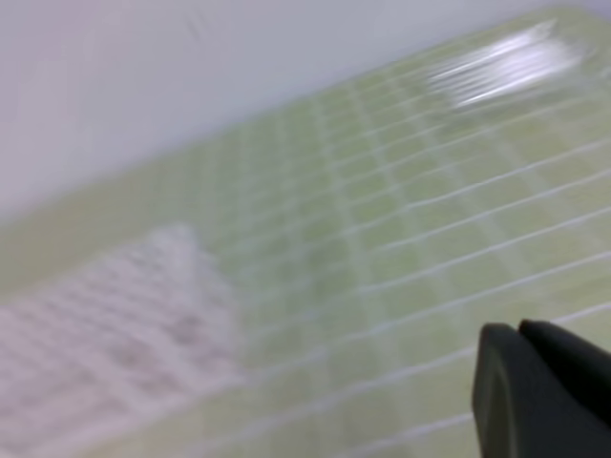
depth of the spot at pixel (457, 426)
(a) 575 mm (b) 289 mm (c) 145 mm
b
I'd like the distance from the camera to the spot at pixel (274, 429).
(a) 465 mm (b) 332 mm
b
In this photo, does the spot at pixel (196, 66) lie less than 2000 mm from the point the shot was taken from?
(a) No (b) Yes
b
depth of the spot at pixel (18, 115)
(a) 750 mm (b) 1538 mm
a
